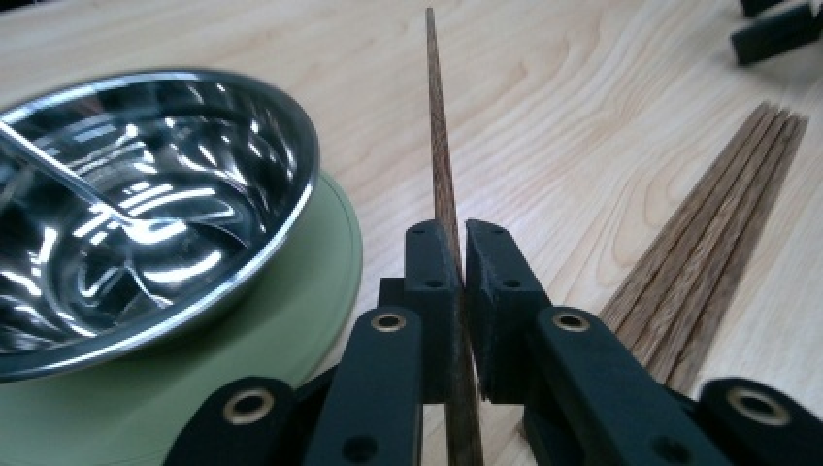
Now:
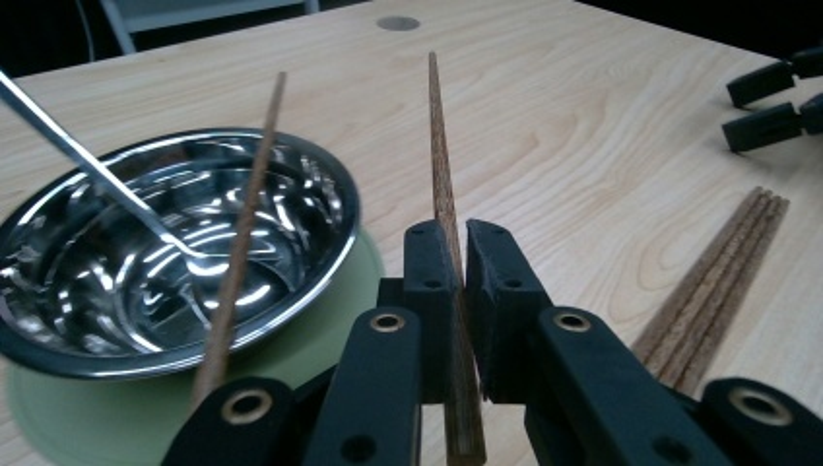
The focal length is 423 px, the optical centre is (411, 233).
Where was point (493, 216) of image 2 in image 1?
[480, 157]
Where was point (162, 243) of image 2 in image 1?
[93, 212]
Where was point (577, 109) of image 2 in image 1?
[569, 32]
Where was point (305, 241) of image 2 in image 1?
[262, 196]
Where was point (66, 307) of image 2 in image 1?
out of view
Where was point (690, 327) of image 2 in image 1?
[704, 265]
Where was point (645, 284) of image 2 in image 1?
[652, 221]
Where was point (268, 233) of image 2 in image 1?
[216, 191]
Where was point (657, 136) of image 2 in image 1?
[658, 57]
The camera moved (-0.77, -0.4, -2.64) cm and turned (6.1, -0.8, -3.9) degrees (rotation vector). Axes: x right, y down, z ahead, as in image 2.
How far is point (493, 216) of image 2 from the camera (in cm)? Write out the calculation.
Same point in image 1: (480, 157)
Lens distortion: small
With the camera's turn undone = (480, 157) rotated by (-6.1, 0.8, 3.9) degrees = (489, 208)
Disparity in y = 208 - 216 = -8 px, too small to triangulate
Depth by eye ≈ 25.0 cm
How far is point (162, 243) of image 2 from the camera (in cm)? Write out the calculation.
Same point in image 1: (93, 212)
Lens distortion: small
With the camera's turn undone = (93, 212) rotated by (-6.1, 0.8, 3.9) degrees = (103, 236)
Disparity in x = 103 - 162 = -59 px
Pixels from centre = 103 - 411 = -308 px
Depth = (focal length * move right - pixels from centre * move ahead) / disparity = (423 * (-0.77) - (-308) * (-2.64)) / (-59) = (-325.71 - 813.12) / (-59) = -1138.83 / (-59) = 19.3 cm
